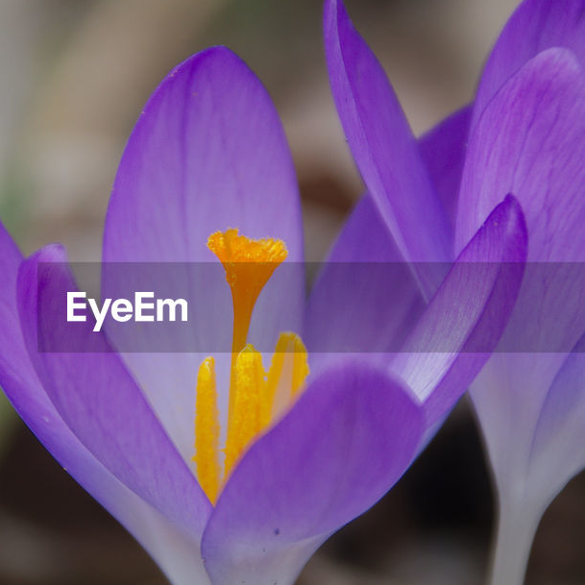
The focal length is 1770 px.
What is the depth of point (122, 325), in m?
0.15
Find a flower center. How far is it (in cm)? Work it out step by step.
Position in the image: (245, 364)
Endpoints: (213, 501), (260, 240)
Size in the image = √((260 - 213)² + (501 - 240)²) = 265 px
Real size ≈ 2.1 cm
Depth = focal length × real size / size in the image = 1770 × 2.1 / 265 = 14.0 cm
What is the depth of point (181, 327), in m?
0.15
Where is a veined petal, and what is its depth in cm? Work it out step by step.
Position in the image: (560, 237)
Endpoints: (520, 474), (552, 49)
Size in the image = √((552 - 520)² + (474 - 49)²) = 426 px
Real size ≈ 3.1 cm
Depth = focal length × real size / size in the image = 1770 × 3.1 / 426 = 12.9 cm
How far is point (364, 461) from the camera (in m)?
0.12
